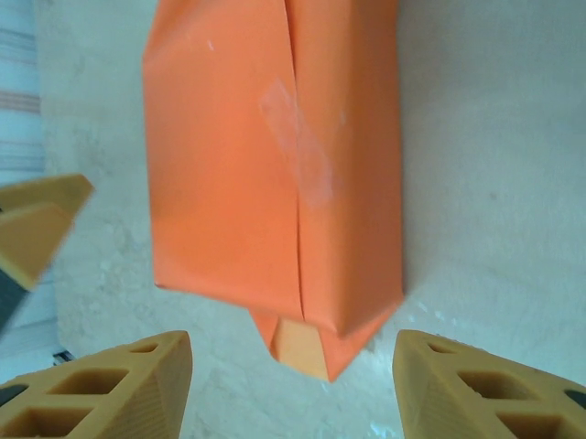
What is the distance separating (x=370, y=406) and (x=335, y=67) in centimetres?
19.8

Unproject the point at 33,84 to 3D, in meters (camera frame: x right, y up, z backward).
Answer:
(-0.459, 0.237, -0.637)

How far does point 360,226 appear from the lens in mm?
155

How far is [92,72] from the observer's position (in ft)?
1.524

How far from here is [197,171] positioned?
199 mm

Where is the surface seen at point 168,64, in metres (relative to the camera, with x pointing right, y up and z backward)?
(-0.072, 0.090, -0.211)

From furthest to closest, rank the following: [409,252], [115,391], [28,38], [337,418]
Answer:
[28,38] → [337,418] → [409,252] → [115,391]

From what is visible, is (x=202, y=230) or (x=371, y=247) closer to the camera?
(x=371, y=247)

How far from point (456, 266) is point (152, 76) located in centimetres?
21.1

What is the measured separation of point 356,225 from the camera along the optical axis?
0.152m

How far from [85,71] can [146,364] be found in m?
0.524

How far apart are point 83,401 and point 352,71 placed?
0.137m

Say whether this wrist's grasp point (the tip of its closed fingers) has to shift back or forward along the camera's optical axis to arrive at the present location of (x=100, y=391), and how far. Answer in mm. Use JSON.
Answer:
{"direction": "back", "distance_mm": 20}

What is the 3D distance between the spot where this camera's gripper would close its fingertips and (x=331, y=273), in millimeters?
57

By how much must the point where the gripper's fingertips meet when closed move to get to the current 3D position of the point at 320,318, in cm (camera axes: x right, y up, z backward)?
(1.2, -0.9, -5.8)

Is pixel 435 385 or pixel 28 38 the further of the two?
pixel 28 38

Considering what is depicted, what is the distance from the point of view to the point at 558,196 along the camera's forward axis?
152 mm

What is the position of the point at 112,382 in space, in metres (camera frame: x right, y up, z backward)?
(-0.036, -0.034, -0.073)

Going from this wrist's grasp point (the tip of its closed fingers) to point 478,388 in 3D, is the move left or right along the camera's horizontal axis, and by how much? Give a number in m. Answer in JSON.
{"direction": "right", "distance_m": 0.037}

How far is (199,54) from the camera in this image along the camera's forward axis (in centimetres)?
18.8

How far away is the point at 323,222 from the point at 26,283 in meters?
0.136

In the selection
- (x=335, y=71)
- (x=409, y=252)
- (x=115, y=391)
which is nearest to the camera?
(x=115, y=391)

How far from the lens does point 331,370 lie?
239 millimetres

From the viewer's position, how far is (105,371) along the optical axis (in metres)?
0.072

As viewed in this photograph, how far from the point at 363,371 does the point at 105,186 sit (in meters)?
0.396

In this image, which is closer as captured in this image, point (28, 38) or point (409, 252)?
point (409, 252)

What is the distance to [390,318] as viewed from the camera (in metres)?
0.209
